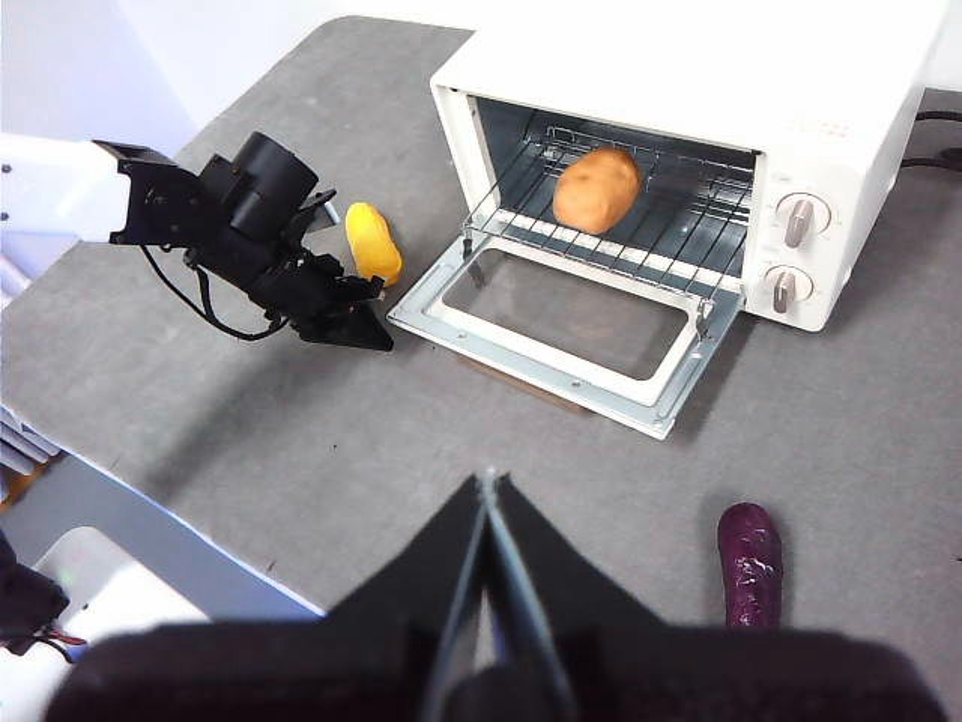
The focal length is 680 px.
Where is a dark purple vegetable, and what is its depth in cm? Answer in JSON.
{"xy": [749, 561], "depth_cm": 46.4}
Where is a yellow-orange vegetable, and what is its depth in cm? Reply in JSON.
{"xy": [372, 241], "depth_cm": 73.5}
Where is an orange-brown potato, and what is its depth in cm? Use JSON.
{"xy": [595, 188], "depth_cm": 58.0}
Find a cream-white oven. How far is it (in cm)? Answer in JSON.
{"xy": [842, 136], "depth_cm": 45.8}
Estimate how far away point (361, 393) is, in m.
0.666
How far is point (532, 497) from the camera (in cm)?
56.9
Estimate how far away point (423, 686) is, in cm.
6.7
